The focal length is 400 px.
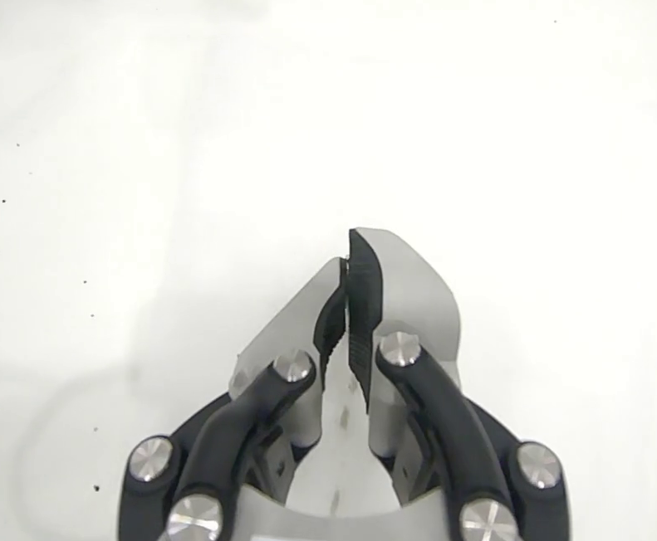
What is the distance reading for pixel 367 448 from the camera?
5.69 inches

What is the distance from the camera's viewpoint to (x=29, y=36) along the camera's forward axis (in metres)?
0.161

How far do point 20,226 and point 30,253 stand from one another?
0.012 meters

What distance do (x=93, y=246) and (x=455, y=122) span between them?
0.154 meters

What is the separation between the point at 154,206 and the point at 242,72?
67mm

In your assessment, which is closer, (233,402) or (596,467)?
(233,402)

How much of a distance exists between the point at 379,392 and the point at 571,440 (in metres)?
0.114

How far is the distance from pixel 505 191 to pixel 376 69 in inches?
2.92

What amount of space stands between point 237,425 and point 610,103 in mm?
198

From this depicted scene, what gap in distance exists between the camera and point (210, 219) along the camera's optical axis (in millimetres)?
154

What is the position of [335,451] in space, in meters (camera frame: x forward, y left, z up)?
(0.144, -0.003, -0.065)

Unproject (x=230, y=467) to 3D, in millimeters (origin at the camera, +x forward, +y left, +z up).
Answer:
(65, 16, -32)

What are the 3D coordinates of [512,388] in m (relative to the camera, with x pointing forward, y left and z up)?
(0.151, -0.071, -0.044)

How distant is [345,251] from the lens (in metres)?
0.153

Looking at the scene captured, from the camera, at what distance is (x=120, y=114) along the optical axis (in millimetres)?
158

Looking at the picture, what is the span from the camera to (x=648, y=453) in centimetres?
15.2

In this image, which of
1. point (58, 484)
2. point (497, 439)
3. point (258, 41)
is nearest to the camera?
point (497, 439)

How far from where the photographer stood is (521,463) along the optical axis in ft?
0.223

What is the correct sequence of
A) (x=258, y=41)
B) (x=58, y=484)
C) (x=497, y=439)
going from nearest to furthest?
(x=497, y=439) → (x=58, y=484) → (x=258, y=41)

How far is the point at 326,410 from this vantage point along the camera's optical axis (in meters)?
0.146

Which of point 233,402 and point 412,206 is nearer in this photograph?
point 233,402

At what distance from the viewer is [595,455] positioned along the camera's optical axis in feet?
0.492
